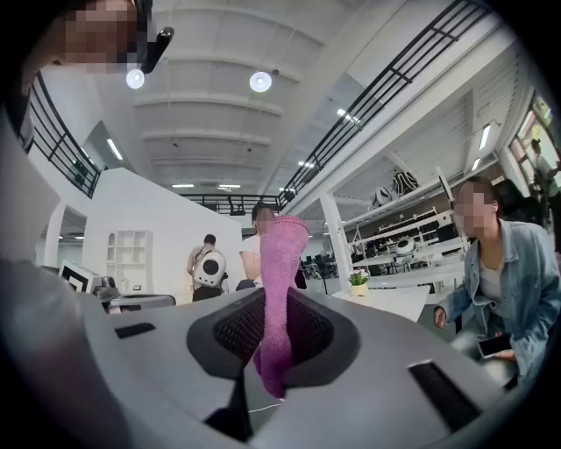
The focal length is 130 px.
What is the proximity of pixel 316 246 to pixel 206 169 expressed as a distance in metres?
7.118

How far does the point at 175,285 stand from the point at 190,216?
1380 millimetres

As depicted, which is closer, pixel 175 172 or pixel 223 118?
pixel 223 118

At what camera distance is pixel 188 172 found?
6.109 metres

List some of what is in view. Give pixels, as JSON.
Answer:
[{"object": "purple cloth", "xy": [280, 281]}]

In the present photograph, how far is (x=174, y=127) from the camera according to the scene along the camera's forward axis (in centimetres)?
380.8

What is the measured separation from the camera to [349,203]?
154.43 inches

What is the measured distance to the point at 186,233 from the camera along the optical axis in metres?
2.215

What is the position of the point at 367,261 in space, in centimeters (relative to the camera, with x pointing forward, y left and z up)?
(227.0, -173.8, -77.1)

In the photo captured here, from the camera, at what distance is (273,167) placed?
5776 mm

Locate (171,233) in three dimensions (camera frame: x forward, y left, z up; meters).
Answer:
(1.995, 1.950, -0.199)

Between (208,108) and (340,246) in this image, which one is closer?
(340,246)

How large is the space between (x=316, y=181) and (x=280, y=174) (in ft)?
16.976

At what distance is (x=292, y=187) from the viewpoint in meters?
4.764

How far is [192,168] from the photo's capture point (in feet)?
19.560

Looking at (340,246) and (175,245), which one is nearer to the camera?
(175,245)

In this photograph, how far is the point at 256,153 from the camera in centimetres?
601.2

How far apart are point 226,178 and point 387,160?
7.533m
